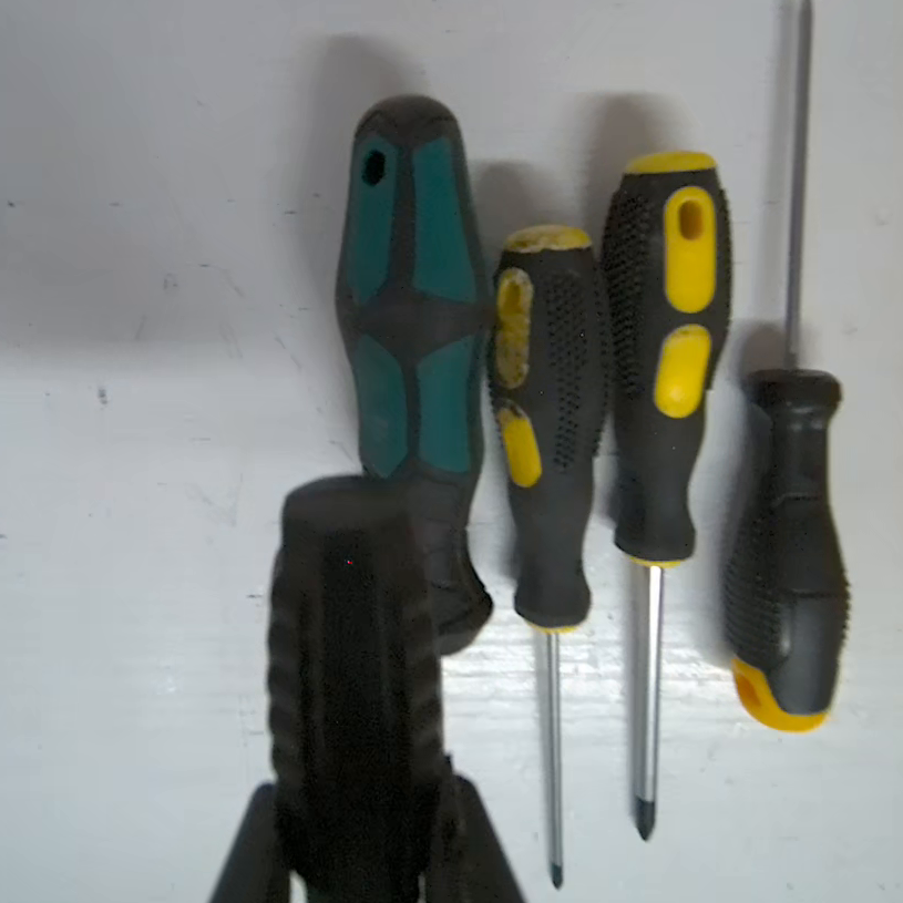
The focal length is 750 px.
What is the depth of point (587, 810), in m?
0.191
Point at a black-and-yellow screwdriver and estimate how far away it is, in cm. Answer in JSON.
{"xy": [550, 303], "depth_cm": 14.6}
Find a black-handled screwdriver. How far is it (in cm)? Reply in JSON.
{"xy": [786, 584], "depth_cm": 16.1}
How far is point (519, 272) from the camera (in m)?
0.149
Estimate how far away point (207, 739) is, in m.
0.188
